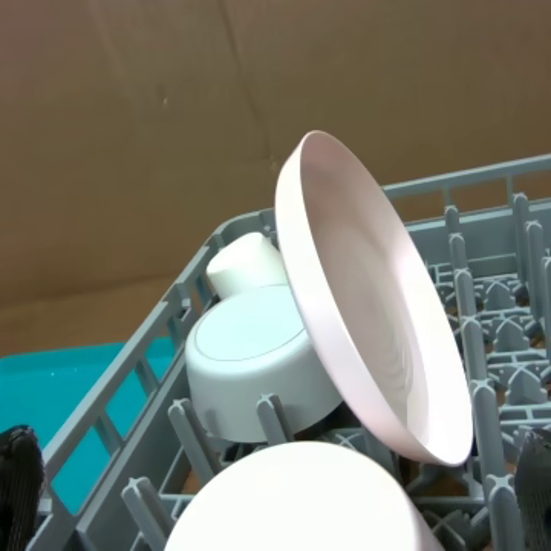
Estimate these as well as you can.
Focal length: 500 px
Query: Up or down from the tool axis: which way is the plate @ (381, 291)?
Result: down
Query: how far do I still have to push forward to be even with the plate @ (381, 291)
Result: 216 mm
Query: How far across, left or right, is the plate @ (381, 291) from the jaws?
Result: right by 66 mm
